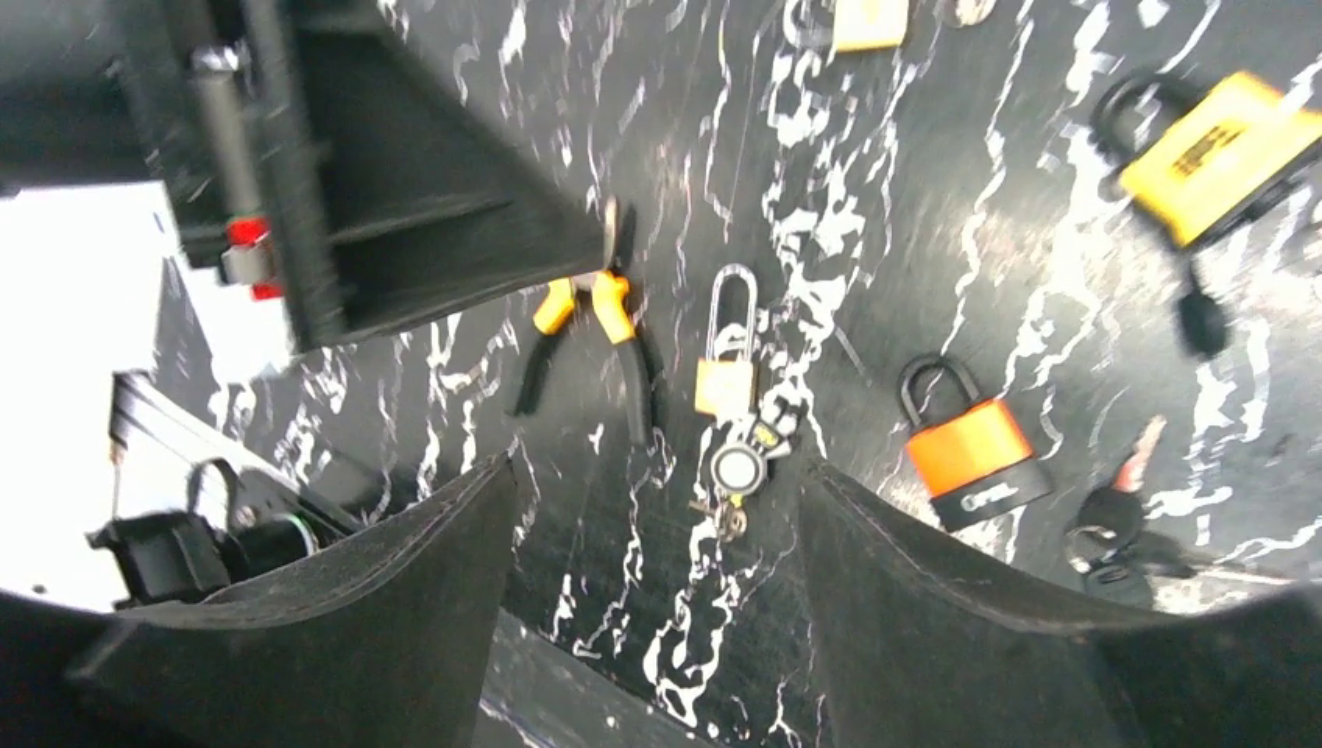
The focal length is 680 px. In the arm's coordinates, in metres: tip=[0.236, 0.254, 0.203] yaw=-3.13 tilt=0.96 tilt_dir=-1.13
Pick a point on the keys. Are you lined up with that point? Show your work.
Keys: at (733, 522)
Going straight down, the gripper lands at: (851, 406)
Error right in the picture ≈ -0.061 m
Error up in the picture ≈ -0.061 m
Picture right, in the arm's axes = (cos(yaw), sin(yaw)) = (cos(-3.13), sin(-3.13)) = (-1.000, -0.012)
Picture up, in the arm's axes = (-sin(yaw), cos(yaw)) = (0.012, -1.000)
Move = error right × picture right + error up × picture up = -0.061 × (-1.000, -0.012) + (-0.061) × (0.012, -1.000) = (0.060, 0.062) m
Goal = tip + move = (0.236, 0.254) + (0.060, 0.062) = (0.296, 0.316) m
Distance to move = √(0.060² + 0.062²) = 0.086 m
Lined up (within 0.02 m)? 0.086 ≥ 0.02, so no
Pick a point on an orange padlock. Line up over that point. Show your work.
Orange padlock: at (970, 446)
Going straight down, the gripper lands at: (851, 406)
Error right in the picture ≈ 0.054 m
Error up in the picture ≈ -0.014 m
Picture right, in the arm's axes = (cos(yaw), sin(yaw)) = (cos(-3.13), sin(-3.13)) = (-1.000, -0.012)
Picture up, in the arm's axes = (-sin(yaw), cos(yaw)) = (0.012, -1.000)
Move = error right × picture right + error up × picture up = 0.054 × (-1.000, -0.012) + (-0.014) × (0.012, -1.000) = (-0.054, 0.013) m
Goal = tip + move = (0.236, 0.254) + (-0.054, 0.013) = (0.182, 0.267) m
Distance to move = √((-0.054)² + 0.013²) = 0.056 m
Lined up before the move (within 0.02 m)? 0.056 ≥ 0.02, so no
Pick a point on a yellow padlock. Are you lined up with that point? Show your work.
Yellow padlock: at (1212, 148)
Going straight down, the gripper lands at: (851, 406)
Error right in the picture ≈ 0.129 m
Error up in the picture ≈ 0.093 m
Picture right, in the arm's axes = (cos(yaw), sin(yaw)) = (cos(-3.13), sin(-3.13)) = (-1.000, -0.012)
Picture up, in the arm's axes = (-sin(yaw), cos(yaw)) = (0.012, -1.000)
Move = error right × picture right + error up × picture up = 0.129 × (-1.000, -0.012) + 0.093 × (0.012, -1.000) = (-0.128, -0.095) m
Goal = tip + move = (0.236, 0.254) + (-0.128, -0.095) = (0.108, 0.159) m
Distance to move = √((-0.128)² + (-0.095)²) = 0.159 m
Lined up (within 0.02 m)? 0.159 ≥ 0.02, so no
